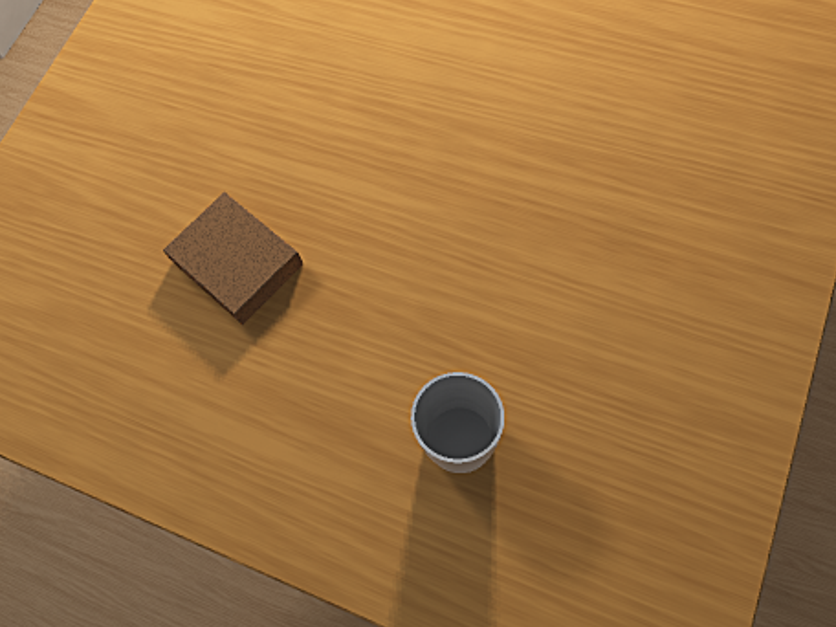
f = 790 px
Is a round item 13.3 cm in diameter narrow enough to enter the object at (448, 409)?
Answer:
No
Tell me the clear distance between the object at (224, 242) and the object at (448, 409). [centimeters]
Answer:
18.2
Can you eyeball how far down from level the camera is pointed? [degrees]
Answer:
67
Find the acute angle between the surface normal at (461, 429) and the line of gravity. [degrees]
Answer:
0
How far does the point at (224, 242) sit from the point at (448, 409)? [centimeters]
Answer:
25.2
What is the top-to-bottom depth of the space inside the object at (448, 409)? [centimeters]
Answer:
6.8
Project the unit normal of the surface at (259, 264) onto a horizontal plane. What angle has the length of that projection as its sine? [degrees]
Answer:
0
